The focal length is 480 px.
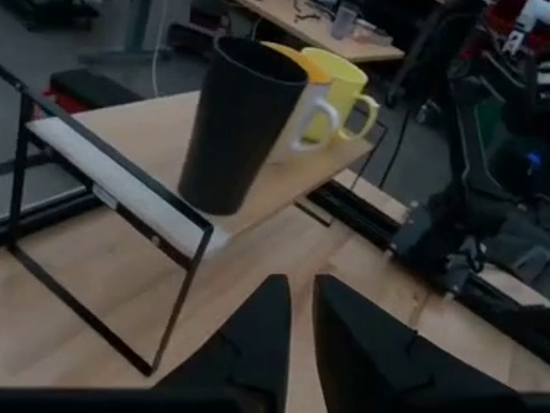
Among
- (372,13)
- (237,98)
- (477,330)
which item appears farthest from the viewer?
(372,13)

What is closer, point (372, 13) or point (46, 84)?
point (46, 84)

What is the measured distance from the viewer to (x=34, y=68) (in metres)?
2.427

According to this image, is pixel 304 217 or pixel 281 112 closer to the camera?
pixel 281 112

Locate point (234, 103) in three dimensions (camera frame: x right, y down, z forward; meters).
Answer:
(-0.029, -0.073, 0.340)

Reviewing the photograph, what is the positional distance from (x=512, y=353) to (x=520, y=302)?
12.9 centimetres

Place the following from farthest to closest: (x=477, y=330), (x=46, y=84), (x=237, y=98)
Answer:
(x=46, y=84)
(x=477, y=330)
(x=237, y=98)

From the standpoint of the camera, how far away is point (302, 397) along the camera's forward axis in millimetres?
467

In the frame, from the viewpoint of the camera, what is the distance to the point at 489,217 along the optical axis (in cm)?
66.6

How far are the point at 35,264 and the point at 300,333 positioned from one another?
0.291 meters

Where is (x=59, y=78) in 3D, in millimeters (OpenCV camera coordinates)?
(-813, -481, 1770)

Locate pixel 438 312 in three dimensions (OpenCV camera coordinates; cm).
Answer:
(23.0, 15.0, 67.0)

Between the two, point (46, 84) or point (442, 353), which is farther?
point (46, 84)

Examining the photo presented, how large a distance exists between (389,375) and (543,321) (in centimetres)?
71.7

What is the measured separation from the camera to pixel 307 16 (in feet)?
7.445

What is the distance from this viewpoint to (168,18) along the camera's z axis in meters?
3.506

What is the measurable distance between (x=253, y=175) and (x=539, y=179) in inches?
101.14

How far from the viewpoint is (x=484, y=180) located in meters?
0.668

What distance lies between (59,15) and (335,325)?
3.415m

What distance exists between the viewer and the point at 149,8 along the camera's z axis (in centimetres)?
302.0

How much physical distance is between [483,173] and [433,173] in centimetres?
291.1

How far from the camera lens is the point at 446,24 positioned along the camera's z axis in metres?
3.720

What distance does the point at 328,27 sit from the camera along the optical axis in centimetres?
225.9
